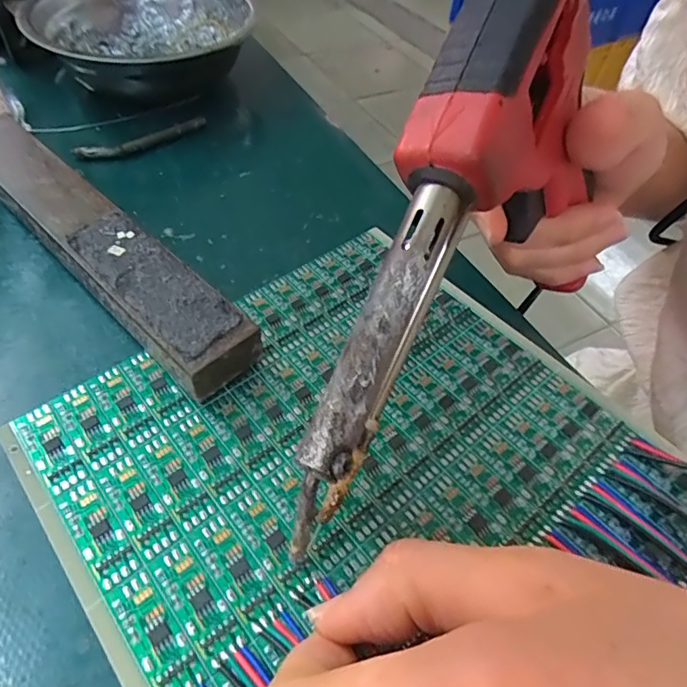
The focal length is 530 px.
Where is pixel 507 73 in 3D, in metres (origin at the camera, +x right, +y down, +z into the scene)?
(0.044, -0.073, 0.142)

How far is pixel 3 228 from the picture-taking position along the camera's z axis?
218 millimetres

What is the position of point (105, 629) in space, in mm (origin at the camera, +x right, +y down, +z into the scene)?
(-60, 72, 132)

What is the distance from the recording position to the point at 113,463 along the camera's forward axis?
0.520 feet

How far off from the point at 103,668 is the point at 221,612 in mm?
30

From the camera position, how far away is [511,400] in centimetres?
18.6

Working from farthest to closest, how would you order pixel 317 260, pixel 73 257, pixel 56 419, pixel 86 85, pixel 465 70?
pixel 86 85
pixel 317 260
pixel 73 257
pixel 56 419
pixel 465 70

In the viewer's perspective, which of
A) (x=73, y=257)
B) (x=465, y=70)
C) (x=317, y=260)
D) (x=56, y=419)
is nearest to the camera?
(x=465, y=70)

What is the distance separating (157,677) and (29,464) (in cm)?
7.2

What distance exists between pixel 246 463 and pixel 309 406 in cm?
2.8

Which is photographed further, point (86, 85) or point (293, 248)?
point (86, 85)

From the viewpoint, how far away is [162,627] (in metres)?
0.134

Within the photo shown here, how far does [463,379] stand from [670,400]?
144 millimetres

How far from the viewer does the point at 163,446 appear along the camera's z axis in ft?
0.537

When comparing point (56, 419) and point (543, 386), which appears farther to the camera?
point (543, 386)

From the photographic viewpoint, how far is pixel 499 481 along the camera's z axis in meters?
0.167

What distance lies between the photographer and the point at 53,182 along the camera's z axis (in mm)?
212

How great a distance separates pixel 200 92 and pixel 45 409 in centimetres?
20.4

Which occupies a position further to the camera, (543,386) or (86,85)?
(86,85)

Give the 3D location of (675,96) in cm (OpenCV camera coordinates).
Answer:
(19.6, -14.7, 31.8)

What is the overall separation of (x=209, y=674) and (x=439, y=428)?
3.74 inches

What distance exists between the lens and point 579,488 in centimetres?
16.8

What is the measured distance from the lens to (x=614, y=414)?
0.608 feet
